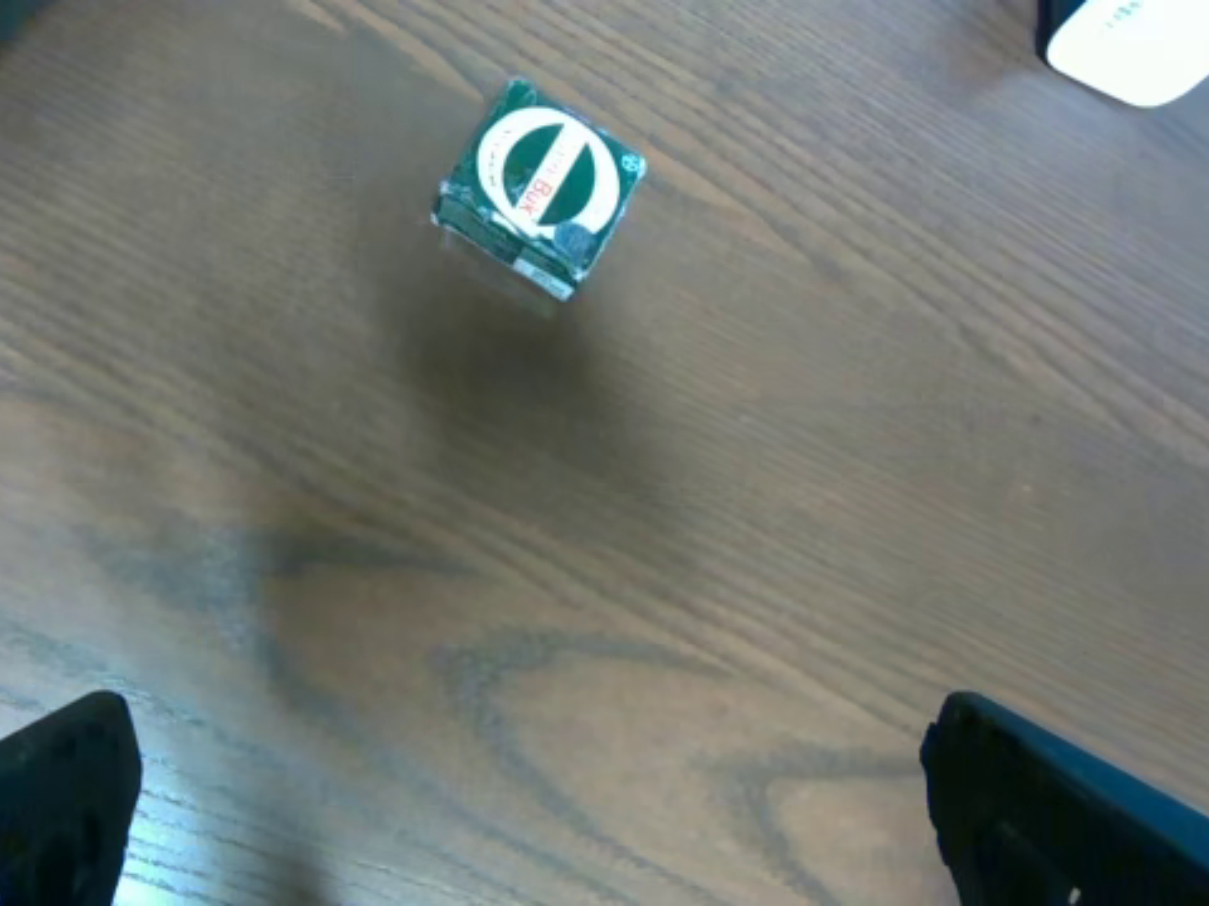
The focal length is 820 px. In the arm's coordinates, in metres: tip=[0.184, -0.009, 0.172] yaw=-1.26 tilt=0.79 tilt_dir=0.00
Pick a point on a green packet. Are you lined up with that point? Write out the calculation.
Green packet: at (537, 187)
Spot straight below the gripper: (354, 709)
Error right in the image ≈ 0.052 m
Error up in the image ≈ 0.184 m
Image right, in the arm's axes = (cos(yaw), sin(yaw)) = (cos(-1.26), sin(-1.26)) = (0.306, -0.952)
Image up, in the arm's axes = (-sin(yaw), cos(yaw)) = (0.952, 0.306)
Move = error right * image right + error up * image up = 0.052 * (0.306, -0.952) + 0.184 * (0.952, 0.306) = (0.191, 0.007) m
Goal = tip + move = (0.184, -0.009) + (0.191, 0.007) = (0.375, -0.002) m
Length of the move = sqrt(0.191^2 + 0.007^2) = 0.191 m
Lined up (within 0.02 m)? 0.191 >= 0.02, so no
